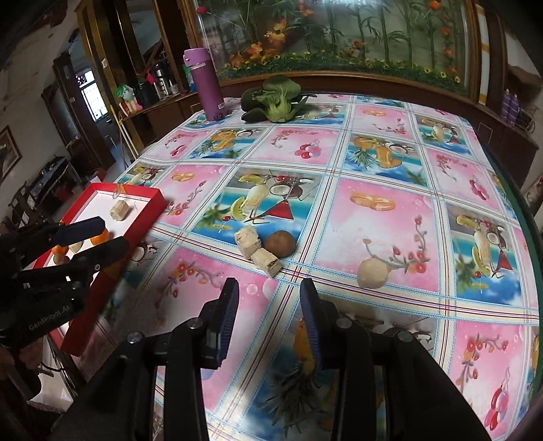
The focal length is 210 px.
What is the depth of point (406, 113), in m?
0.335
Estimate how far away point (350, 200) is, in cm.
21.4
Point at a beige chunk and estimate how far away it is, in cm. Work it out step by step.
Position in the image: (264, 261)
Opposite edges: (255, 252), (278, 271)
Size in the image = √((278 − 255)² + (271 − 252)²) = 30 px
Real size ≈ 2.5 cm
Distance from the camera = focal length × real size ÷ size in the image = 210 × 2.5 ÷ 30 = 17.5 cm
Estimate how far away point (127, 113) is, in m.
1.388
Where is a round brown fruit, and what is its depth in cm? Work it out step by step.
Position in the image: (280, 242)
Opposite edges: (269, 235), (293, 251)
Size in the image = √((293 − 269)² + (251 − 235)²) = 29 px
Real size ≈ 2.4 cm
Distance from the camera = focal length × real size ÷ size in the image = 210 × 2.4 ÷ 29 = 17.4 cm
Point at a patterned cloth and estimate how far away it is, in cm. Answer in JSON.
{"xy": [393, 183], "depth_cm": 22.1}
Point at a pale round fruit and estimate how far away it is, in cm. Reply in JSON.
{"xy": [372, 276], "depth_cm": 14.7}
